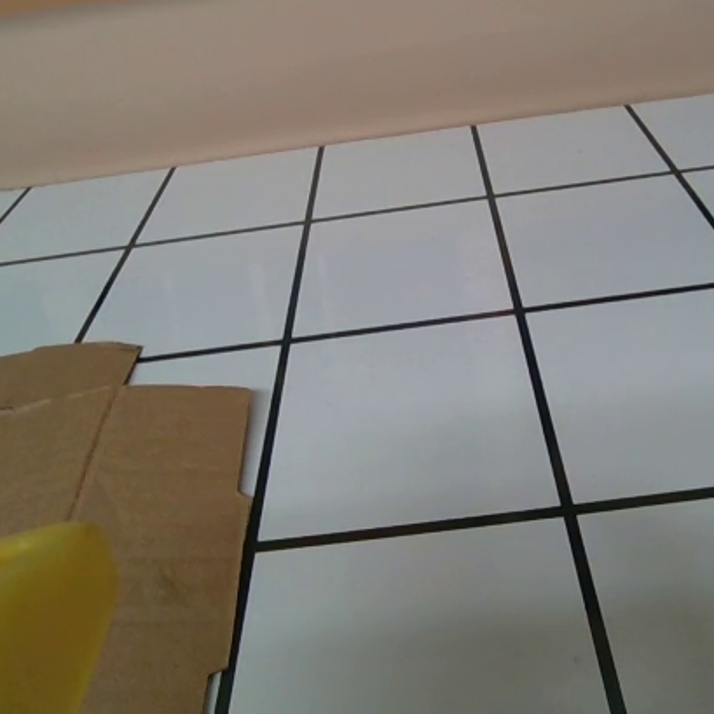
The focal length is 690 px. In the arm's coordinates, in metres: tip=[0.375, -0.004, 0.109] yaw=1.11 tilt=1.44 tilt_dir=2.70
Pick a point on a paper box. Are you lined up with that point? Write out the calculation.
Paper box: pixel (49, 454)
Going straight down, the gripper lands: below the image
Offset right in the image ≈ -0.160 m
Offset up in the image ≈ 0.122 m
Image right, in the arm's axes = (cos(yaw), sin(yaw)) = (cos(1.11), sin(1.11)) = (0.445, 0.896)
Image up, in the arm's axes = (-sin(yaw), cos(yaw)) = (-0.896, 0.445)
Move = offset right × image right + offset up × image up = -0.160 × (0.445, 0.896) + 0.122 × (-0.896, 0.445) = (-0.181, -0.089) m
New position = tip + move = (0.375, -0.004) + (-0.181, -0.089) = (0.194, -0.093) m
Distance to move = √((-0.181)² + (-0.089)²) = 0.202 m
Lined up (within 0.02 m)? 0.202 ≥ 0.02, so no
